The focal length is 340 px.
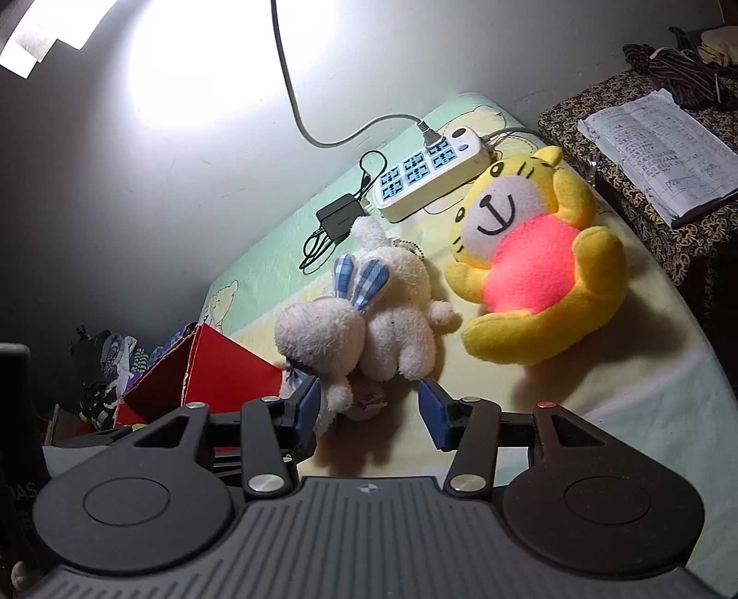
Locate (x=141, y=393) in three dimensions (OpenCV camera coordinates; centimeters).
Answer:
(-37.3, 15.3, 45.5)

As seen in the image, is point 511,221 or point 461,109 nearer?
point 511,221

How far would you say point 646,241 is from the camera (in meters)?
0.415

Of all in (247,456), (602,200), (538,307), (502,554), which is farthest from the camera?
(602,200)

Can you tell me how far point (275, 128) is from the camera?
23.66 inches

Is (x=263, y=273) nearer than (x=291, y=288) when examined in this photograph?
No

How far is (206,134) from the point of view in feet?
1.917

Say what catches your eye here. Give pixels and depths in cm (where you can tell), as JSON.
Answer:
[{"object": "red cardboard box", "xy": [208, 378], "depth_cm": 33.6}, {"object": "yellow tiger plush", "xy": [531, 263], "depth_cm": 21.8}, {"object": "black charger", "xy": [339, 219], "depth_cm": 50.9}, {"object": "white power strip", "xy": [429, 178], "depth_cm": 41.8}, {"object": "paper booklet", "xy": [660, 148]}, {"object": "white plush rabbit", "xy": [369, 332], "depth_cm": 30.2}]

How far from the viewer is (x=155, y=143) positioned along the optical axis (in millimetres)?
572

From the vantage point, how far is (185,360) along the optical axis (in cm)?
40.6

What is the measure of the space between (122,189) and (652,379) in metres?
0.959

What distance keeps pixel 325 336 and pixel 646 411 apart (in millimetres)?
246

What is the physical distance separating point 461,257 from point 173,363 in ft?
1.268

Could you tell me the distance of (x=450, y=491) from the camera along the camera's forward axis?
0.183ft

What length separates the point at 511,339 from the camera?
8.13 inches

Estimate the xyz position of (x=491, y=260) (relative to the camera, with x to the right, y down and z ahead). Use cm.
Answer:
(9.4, -3.0, 25.6)

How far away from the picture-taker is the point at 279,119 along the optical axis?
589 millimetres

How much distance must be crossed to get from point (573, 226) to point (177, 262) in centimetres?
88.0
